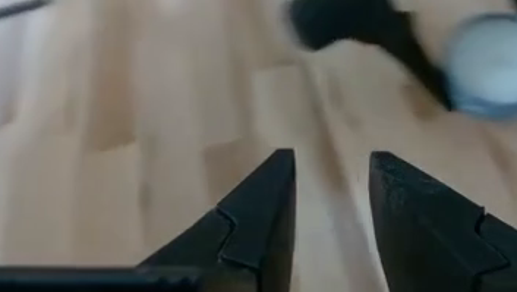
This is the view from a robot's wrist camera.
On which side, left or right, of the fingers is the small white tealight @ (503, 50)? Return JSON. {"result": "right"}
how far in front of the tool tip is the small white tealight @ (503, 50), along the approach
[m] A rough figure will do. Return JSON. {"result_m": 0.18}
